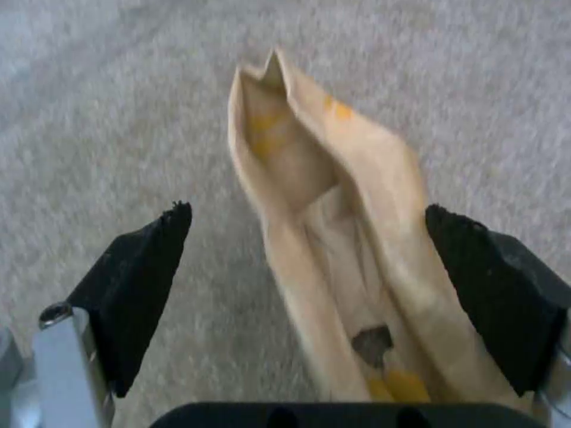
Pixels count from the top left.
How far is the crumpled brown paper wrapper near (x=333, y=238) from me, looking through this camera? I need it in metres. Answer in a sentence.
From the lens, the crumpled brown paper wrapper near (x=333, y=238) is about 0.157 meters away.
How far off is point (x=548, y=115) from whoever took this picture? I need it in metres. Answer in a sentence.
In camera coordinates, point (x=548, y=115) has a depth of 0.198 meters.
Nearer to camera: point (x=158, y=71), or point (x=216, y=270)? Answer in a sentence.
Of point (x=216, y=270) and point (x=158, y=71), the one nearer the lens is point (x=216, y=270).
